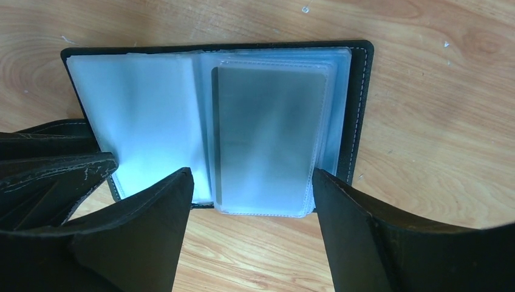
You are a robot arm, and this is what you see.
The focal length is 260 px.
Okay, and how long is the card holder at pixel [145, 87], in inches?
about 5 in
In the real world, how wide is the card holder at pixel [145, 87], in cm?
about 10 cm
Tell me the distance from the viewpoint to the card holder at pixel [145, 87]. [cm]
about 13 cm
